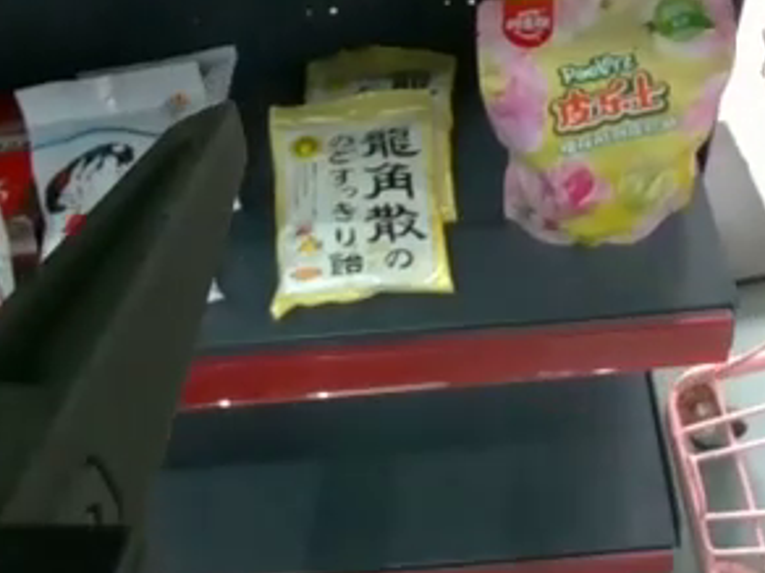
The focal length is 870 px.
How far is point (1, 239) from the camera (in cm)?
62.7
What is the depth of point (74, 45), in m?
0.755
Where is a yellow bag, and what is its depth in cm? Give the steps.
Position in the image: (362, 244)
Edge pixels: (275, 209), (437, 195)
Apparent size = sqrt((437 - 275)^2 + (209 - 195)^2) = 163 px
Real size ≈ 12.2 cm
Distance from the camera = focal length * real size / apparent size = 870 * 12.2 / 163 = 65.1 cm
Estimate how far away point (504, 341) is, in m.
0.622
